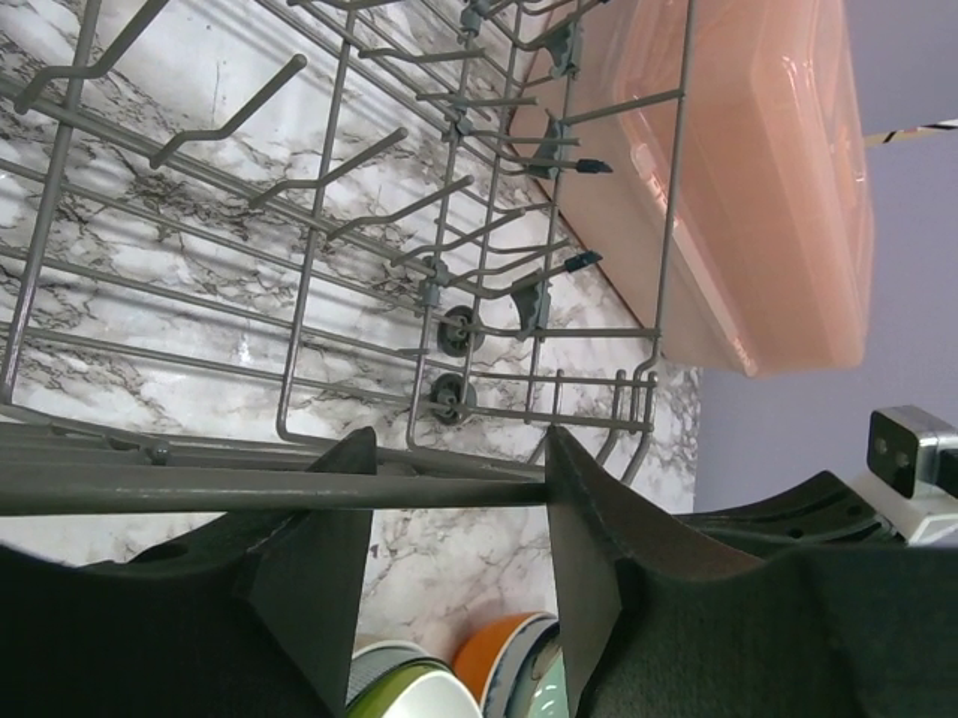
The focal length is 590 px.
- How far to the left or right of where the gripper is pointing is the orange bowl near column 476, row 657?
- right: 0.002 m
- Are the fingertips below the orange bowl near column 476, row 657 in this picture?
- no
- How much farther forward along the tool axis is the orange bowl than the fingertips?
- 0.023 m
